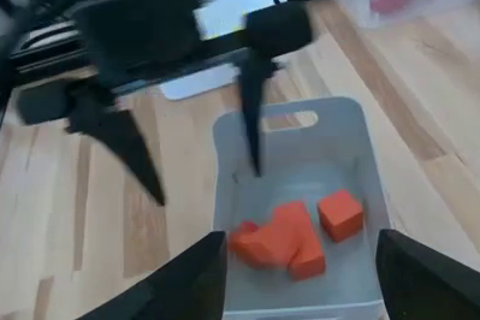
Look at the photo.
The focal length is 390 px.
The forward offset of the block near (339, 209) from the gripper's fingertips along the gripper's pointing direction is 21cm.
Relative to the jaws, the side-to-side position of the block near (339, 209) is 5cm to the right.
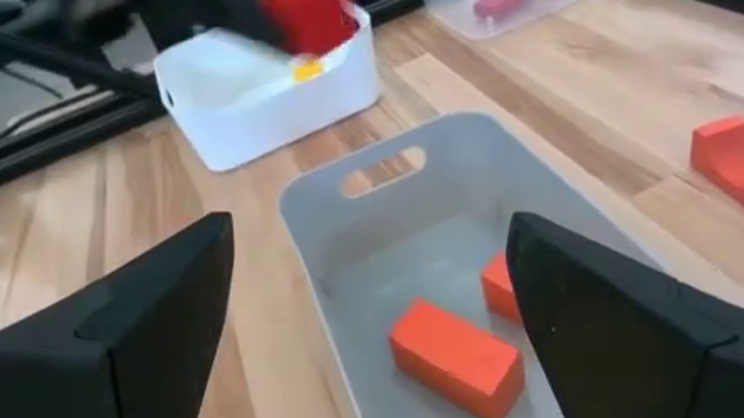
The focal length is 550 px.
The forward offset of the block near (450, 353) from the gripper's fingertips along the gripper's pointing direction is 11cm.
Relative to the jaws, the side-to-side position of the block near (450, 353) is 5cm to the right.
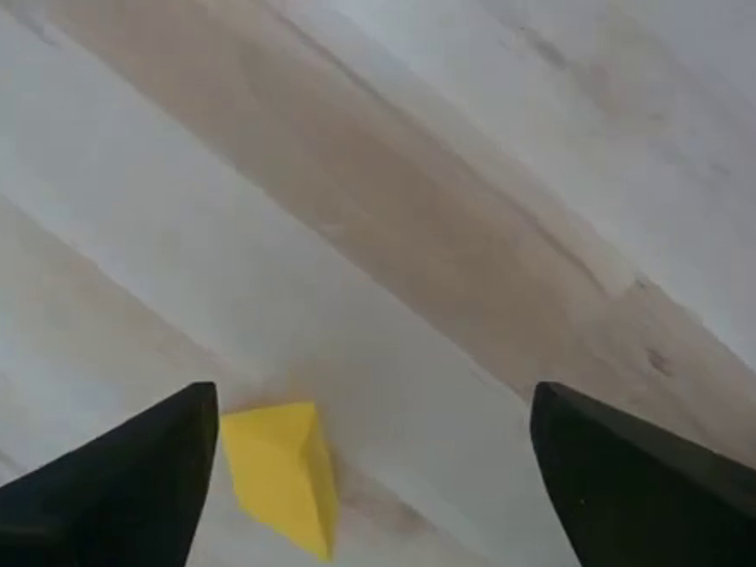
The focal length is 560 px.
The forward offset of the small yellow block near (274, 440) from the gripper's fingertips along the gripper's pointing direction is 3cm.
